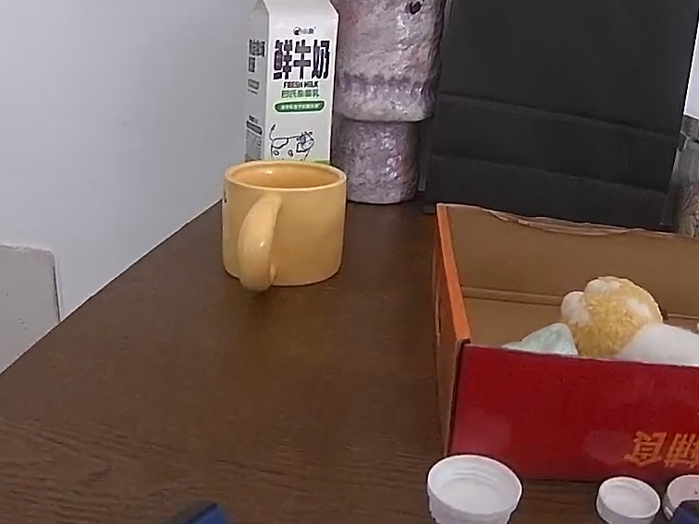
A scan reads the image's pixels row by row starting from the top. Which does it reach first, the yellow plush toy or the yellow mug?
the yellow mug

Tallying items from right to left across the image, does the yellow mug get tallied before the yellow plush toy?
no

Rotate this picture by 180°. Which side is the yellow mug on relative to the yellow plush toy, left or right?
right

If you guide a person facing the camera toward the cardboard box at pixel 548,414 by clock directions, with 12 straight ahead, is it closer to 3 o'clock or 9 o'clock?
9 o'clock

